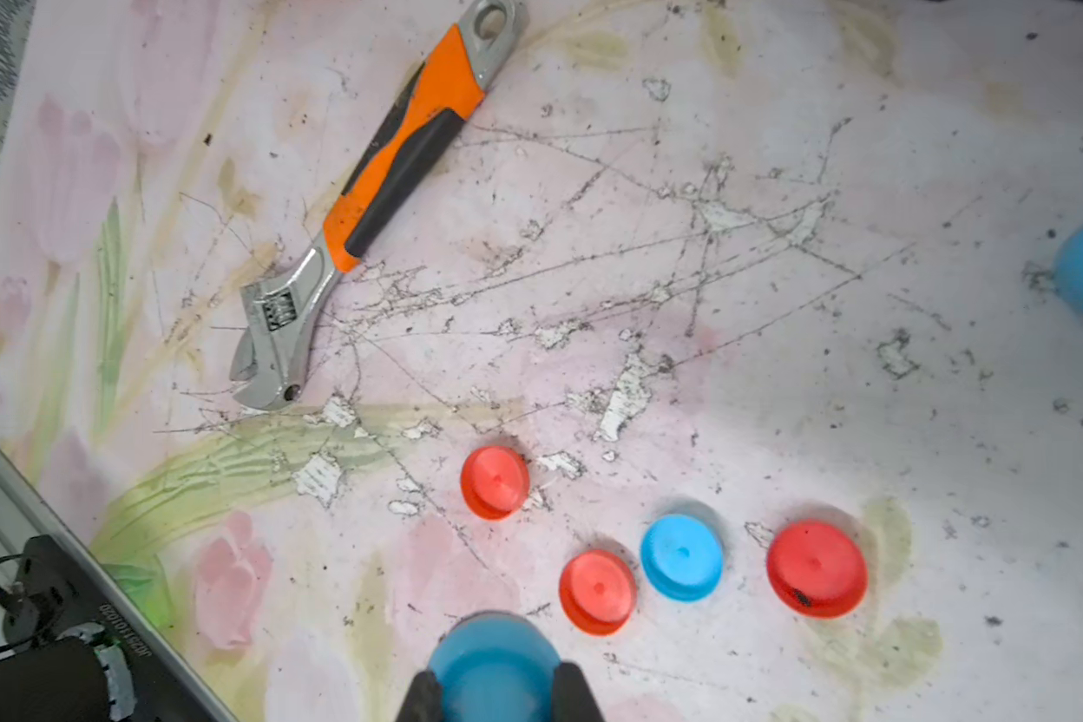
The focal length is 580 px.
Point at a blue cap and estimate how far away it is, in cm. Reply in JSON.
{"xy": [678, 548], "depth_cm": 19.6}
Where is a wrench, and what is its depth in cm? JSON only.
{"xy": [446, 88], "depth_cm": 22.6}
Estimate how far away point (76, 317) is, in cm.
36.1
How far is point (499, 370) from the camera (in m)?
0.229
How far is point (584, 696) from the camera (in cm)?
8.5
